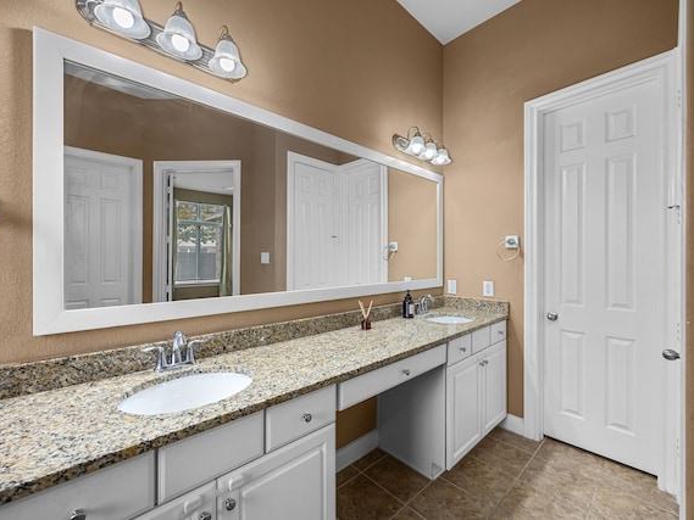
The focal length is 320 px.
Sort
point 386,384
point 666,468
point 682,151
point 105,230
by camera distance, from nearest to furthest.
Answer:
1. point 682,151
2. point 105,230
3. point 386,384
4. point 666,468

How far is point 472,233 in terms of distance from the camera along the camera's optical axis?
101 inches

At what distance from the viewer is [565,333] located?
221 cm

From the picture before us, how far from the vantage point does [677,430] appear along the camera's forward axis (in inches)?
68.1

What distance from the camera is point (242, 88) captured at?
1.49 meters

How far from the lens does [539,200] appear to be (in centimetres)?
227

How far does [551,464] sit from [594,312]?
0.97m

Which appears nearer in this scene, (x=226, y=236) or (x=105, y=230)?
(x=105, y=230)

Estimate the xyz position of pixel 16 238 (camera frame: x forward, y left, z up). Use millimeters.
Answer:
(973, 1019, 68)

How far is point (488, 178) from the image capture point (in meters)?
2.48

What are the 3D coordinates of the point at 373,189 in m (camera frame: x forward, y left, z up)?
(2.17, -0.18, 0.47)

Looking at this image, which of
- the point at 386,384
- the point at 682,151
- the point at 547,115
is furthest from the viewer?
the point at 547,115

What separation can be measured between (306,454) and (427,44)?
9.64 feet

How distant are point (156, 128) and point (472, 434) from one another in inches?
90.4

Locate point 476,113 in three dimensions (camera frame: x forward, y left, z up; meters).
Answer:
(2.57, -1.01, 1.15)

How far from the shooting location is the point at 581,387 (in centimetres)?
215

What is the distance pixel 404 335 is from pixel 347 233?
69 cm

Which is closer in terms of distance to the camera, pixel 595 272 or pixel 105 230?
pixel 105 230

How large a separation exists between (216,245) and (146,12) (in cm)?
92

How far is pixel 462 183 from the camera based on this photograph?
262cm

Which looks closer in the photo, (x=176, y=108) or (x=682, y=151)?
(x=682, y=151)

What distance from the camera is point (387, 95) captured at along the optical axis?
2.27 metres

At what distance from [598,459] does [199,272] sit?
259 centimetres
